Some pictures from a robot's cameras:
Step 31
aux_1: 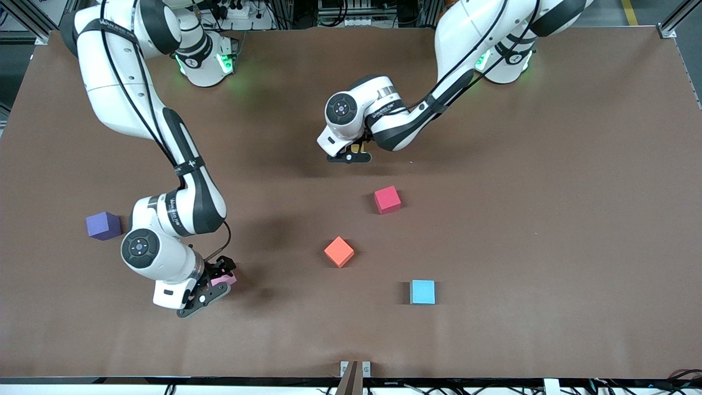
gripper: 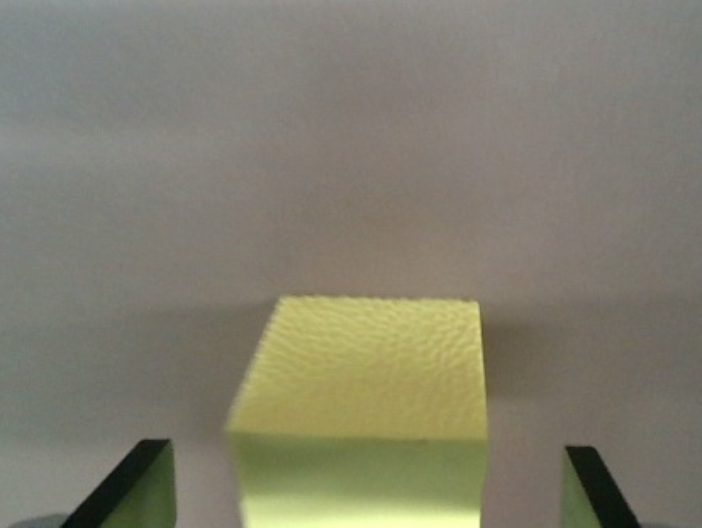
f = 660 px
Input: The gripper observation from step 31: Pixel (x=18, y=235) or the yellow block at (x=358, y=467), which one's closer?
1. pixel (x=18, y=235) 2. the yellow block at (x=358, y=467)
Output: 2. the yellow block at (x=358, y=467)
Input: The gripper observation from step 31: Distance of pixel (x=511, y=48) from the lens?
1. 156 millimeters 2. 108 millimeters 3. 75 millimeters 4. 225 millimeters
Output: 1. 156 millimeters
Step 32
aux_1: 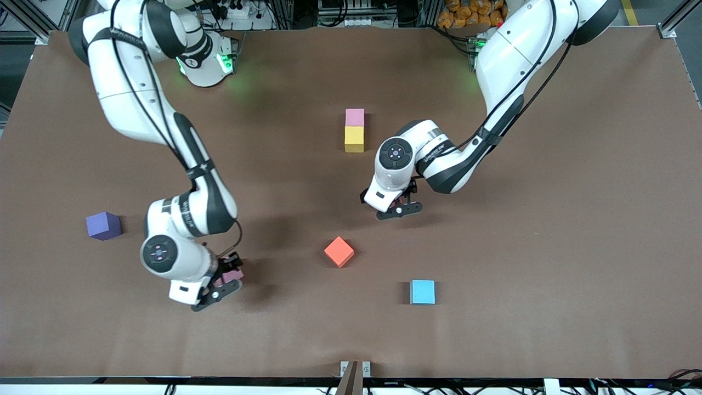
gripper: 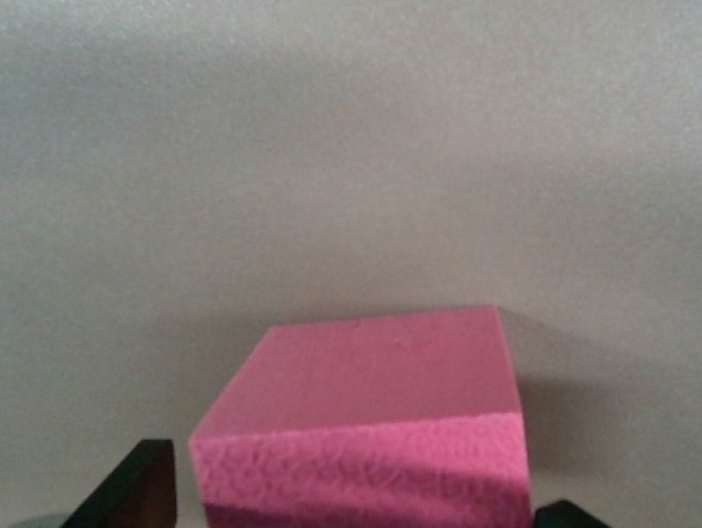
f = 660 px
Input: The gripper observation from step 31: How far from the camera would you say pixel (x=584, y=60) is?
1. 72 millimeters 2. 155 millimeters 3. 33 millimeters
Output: 2. 155 millimeters
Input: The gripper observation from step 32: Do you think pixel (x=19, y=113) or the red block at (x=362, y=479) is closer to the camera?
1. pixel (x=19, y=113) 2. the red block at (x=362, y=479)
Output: 2. the red block at (x=362, y=479)
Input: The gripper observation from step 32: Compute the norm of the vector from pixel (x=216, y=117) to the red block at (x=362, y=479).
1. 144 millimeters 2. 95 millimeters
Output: 2. 95 millimeters
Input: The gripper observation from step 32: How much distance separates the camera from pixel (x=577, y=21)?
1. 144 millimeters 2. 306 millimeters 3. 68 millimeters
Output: 1. 144 millimeters
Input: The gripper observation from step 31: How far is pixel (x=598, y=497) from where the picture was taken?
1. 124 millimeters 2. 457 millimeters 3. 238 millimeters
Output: 1. 124 millimeters
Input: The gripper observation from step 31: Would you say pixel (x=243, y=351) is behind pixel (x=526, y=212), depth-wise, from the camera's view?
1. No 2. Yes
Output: 2. Yes
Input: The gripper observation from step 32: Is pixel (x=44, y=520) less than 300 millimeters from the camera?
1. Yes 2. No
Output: 1. Yes
